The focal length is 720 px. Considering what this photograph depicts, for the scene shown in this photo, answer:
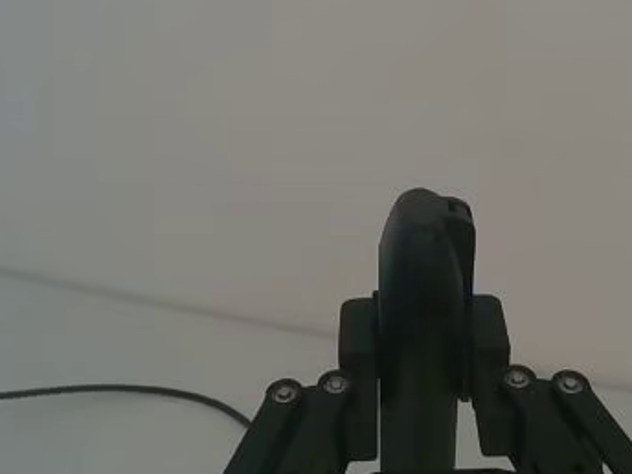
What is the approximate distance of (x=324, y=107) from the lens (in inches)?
20.27

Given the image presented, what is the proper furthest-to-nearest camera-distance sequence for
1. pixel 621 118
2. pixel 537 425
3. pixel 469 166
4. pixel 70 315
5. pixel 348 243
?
pixel 70 315 > pixel 348 243 > pixel 469 166 > pixel 621 118 > pixel 537 425

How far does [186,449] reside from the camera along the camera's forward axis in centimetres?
45.4

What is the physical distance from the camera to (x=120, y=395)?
0.513m

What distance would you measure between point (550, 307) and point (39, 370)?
369mm

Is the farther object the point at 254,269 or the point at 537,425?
the point at 254,269

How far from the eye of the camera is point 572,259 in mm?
486

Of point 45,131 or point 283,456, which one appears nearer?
point 283,456

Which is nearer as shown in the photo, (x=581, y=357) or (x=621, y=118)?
(x=621, y=118)

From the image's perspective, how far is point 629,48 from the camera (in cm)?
41.5

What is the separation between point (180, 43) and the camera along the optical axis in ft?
1.775

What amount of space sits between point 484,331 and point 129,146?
1.613 ft

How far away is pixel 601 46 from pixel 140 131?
14.14 inches

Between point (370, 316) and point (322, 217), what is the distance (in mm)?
391

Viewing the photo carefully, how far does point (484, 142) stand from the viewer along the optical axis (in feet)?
1.563

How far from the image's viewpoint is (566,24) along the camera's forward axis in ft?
1.389

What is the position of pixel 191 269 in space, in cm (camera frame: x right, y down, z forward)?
(-10.4, 2.6, 63.2)

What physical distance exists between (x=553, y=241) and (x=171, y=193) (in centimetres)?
30.8

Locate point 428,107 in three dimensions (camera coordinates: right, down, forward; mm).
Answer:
(77, -88, 482)

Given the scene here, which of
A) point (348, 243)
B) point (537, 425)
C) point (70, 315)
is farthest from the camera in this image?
point (70, 315)

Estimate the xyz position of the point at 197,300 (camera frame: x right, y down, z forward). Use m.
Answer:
(-0.101, 0.054, 0.642)

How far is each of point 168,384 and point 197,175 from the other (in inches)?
6.48

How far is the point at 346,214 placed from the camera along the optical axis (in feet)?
1.787
